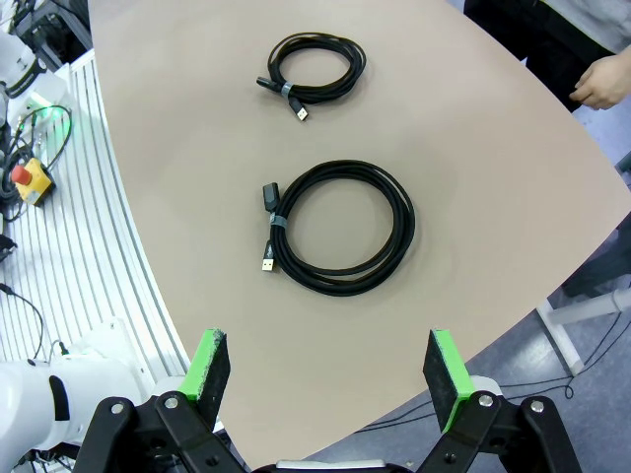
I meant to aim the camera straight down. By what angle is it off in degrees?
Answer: 19
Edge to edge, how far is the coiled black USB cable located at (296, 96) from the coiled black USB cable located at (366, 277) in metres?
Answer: 0.076
